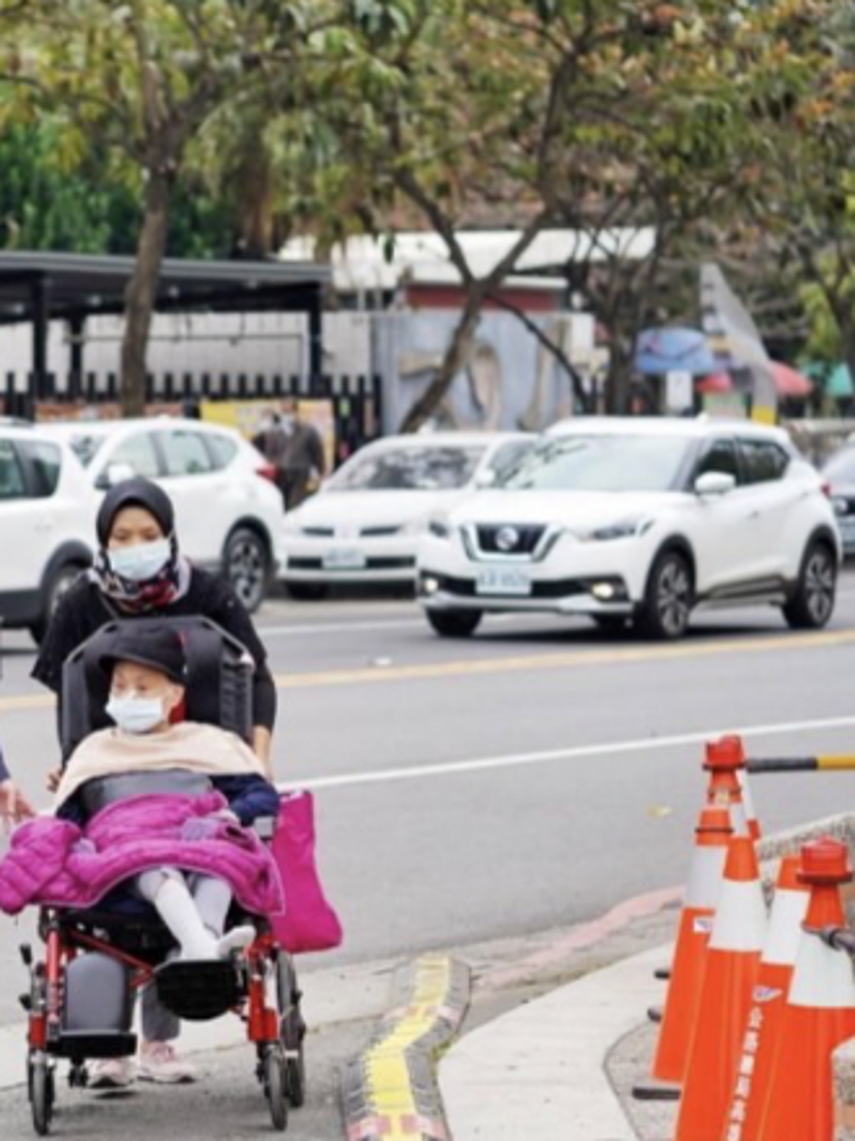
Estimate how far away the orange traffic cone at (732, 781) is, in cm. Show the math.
Opposite edges: (733, 733), (754, 842)
Actual span ≈ 26.1 cm
Span in pixels = √((754 − 733)² + (842 − 733)²) = 111 px
Focal length ≈ 3720 px
Distance = focal length × actual span / span in pixels = 3720 × 26.1 / 111 = 874.7 cm
